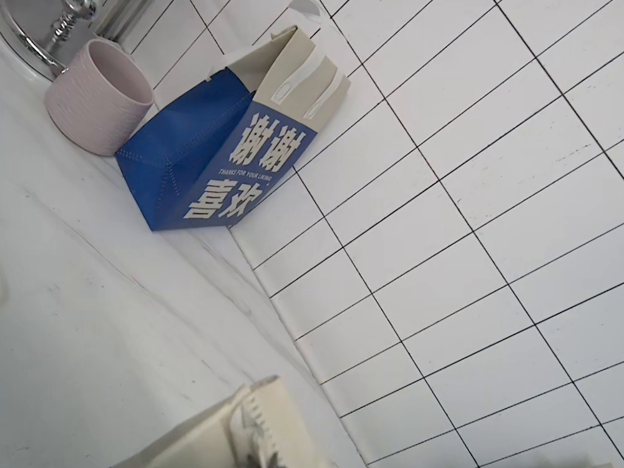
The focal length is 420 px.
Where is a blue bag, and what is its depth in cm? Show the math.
Pixel: (206, 158)
Opposite edges: (143, 216), (323, 54)
Apparent size = √((323 - 143)² + (216 - 54)²) = 242 px
Real size ≈ 27.8 cm
Depth = focal length · real size / apparent size = 420 · 27.8 / 242 = 48.2 cm
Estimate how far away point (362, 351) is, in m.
0.651
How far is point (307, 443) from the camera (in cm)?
11.0
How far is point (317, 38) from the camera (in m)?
0.613
